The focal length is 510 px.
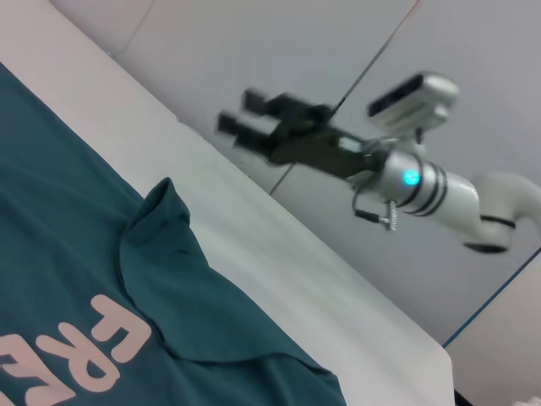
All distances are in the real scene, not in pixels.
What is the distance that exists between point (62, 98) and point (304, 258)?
0.381m

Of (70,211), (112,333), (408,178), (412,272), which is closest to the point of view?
(112,333)

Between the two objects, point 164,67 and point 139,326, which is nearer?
point 139,326

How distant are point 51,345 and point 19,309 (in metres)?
0.030

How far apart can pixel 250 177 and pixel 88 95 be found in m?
0.327

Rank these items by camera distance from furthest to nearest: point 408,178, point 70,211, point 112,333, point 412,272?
point 412,272 → point 408,178 → point 70,211 → point 112,333

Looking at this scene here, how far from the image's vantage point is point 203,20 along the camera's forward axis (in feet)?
3.025

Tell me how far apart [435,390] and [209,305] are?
372 millimetres

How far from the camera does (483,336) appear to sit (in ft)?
2.829

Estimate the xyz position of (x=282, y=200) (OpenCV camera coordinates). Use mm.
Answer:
(31, -10, 921)

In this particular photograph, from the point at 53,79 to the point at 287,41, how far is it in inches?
15.49

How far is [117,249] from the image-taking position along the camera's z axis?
427mm

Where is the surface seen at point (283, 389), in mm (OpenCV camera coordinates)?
(14, 140, 397)

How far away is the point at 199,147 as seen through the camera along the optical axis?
849 mm

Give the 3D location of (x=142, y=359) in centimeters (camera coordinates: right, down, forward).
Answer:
(-8.0, 10.0, 33.8)

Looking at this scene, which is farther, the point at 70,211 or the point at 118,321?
the point at 70,211

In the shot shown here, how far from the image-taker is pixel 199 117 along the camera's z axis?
947mm

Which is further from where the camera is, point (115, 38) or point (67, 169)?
point (115, 38)

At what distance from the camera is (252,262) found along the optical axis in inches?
23.58

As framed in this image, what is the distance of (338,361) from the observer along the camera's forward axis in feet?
1.781

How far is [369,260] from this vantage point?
35.05 inches

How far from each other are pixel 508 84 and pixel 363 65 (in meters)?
0.222

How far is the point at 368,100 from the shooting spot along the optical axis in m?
0.855
